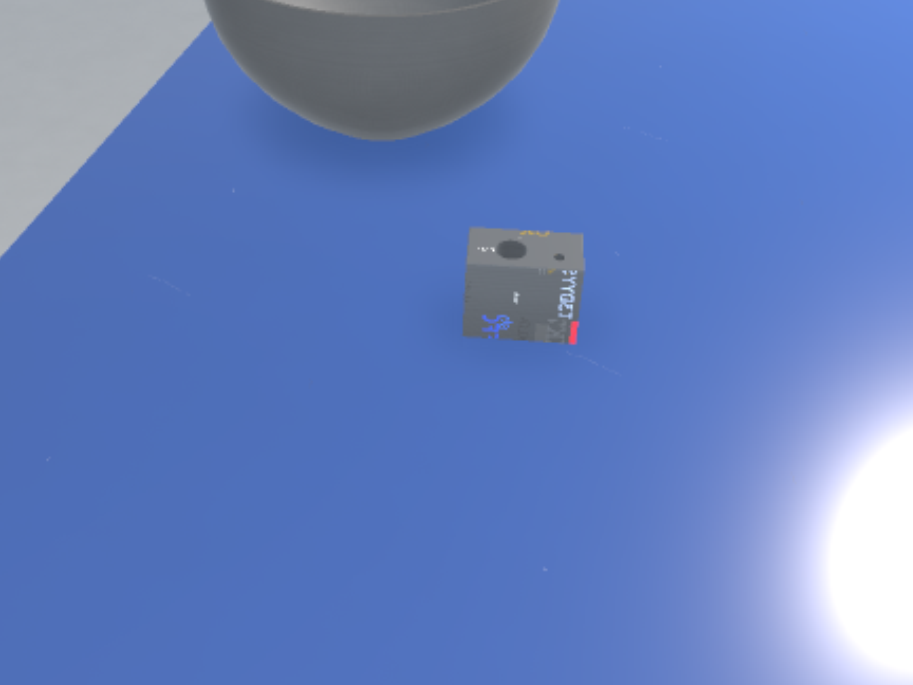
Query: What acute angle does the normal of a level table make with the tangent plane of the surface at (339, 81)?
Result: 17°
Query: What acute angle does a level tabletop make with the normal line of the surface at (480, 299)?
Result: 0°
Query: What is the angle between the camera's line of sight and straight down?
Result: 49°
